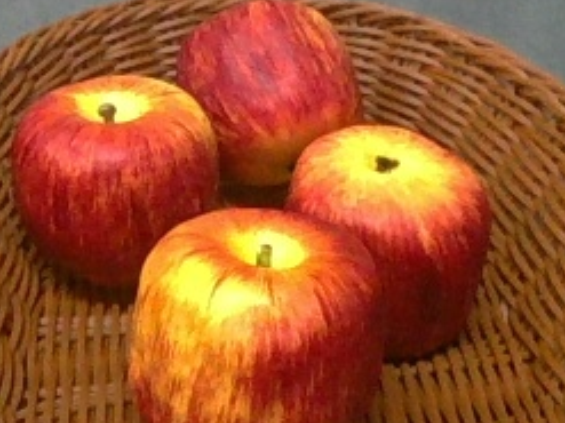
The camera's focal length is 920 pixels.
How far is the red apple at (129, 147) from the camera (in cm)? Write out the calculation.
Real span ≈ 7.1 cm
Endpoints: (32, 239), (185, 95)
Apparent span = sqrt((185 - 32)^2 + (239 - 95)^2) = 210 px
Distance = focal length * real span / apparent span = 920 * 7.1 / 210 = 31.1 cm
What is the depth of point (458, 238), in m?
0.27
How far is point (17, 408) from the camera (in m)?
0.27
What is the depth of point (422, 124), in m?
0.39
